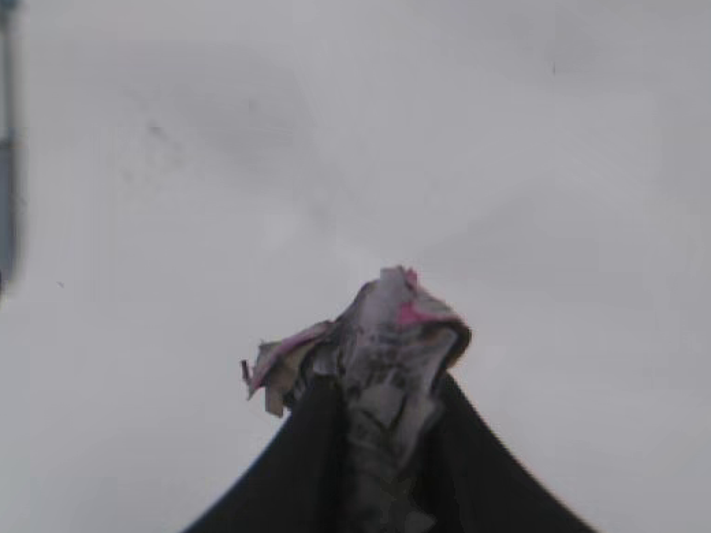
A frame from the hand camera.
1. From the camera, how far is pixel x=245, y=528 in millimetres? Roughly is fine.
75 millimeters
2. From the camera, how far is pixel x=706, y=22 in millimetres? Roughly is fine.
166 millimeters
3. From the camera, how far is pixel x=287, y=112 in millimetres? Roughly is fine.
187 millimeters
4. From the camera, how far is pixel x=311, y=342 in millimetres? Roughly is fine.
125 millimeters
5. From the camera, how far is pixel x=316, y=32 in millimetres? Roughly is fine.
176 millimeters
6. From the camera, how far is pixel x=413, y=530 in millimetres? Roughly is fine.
93 millimeters
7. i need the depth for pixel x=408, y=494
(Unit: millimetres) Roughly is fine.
94 millimeters
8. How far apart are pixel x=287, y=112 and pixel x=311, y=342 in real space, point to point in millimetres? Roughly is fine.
85 millimeters
